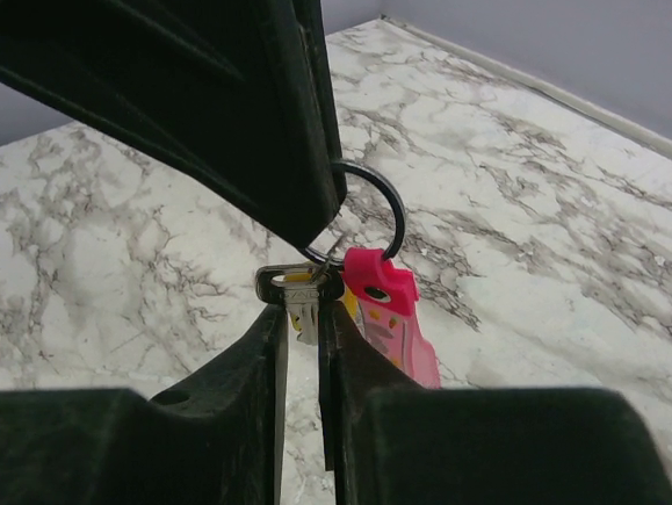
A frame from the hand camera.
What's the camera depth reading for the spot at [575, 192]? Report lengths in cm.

47.0

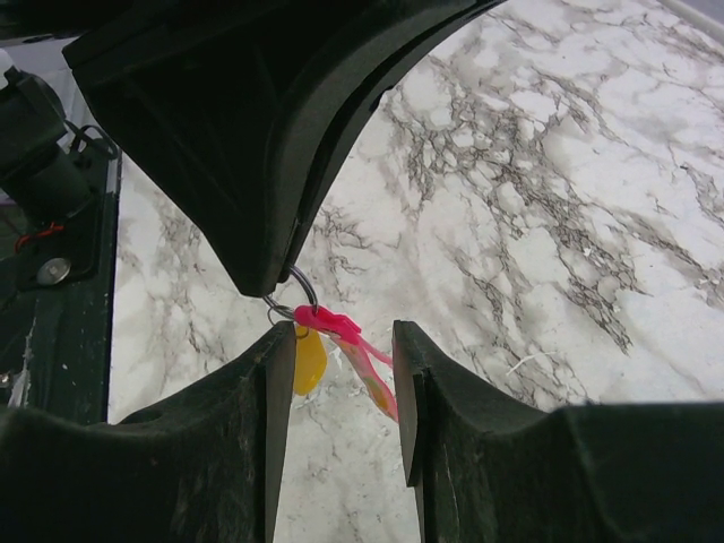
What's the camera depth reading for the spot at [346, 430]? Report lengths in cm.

30.5

